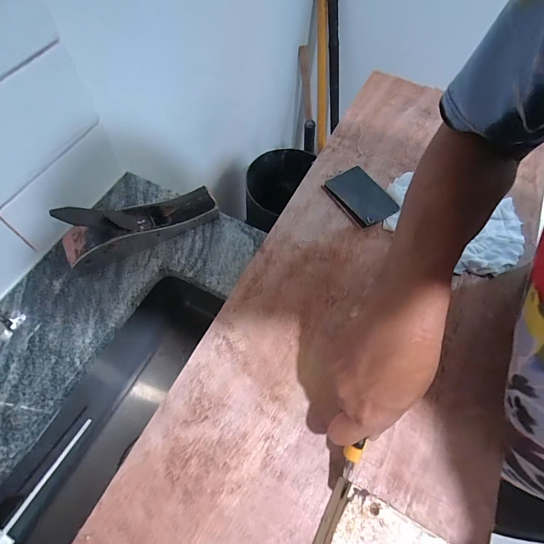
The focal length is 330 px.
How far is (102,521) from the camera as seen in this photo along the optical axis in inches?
11.54

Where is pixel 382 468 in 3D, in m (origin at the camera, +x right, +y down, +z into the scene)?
(0.108, 0.192, 0.326)

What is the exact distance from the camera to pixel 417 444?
0.338 meters

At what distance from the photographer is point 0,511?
15.50 inches

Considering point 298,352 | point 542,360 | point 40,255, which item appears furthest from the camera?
point 40,255

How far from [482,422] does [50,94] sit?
0.609 meters

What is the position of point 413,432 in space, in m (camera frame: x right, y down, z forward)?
(0.144, 0.164, 0.343)

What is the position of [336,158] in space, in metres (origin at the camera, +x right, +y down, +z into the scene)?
(0.101, -0.180, 0.524)

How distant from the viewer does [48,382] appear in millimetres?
363

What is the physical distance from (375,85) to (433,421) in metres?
0.557

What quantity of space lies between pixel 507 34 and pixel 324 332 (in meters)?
0.298

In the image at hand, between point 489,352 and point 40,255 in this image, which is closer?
point 489,352

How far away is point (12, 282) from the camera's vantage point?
0.414 meters

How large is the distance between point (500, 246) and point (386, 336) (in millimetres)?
292

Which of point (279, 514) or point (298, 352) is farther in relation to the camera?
point (298, 352)

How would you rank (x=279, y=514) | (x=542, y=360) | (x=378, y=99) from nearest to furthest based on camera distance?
(x=542, y=360)
(x=279, y=514)
(x=378, y=99)

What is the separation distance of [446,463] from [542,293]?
198 millimetres

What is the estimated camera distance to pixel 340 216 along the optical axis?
0.465 m

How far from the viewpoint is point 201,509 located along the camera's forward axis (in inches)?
11.88

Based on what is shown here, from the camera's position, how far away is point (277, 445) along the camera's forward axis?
0.330 meters

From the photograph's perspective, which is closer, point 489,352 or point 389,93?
point 489,352

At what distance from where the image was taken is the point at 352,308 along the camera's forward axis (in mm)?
405

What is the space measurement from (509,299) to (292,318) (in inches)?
10.49
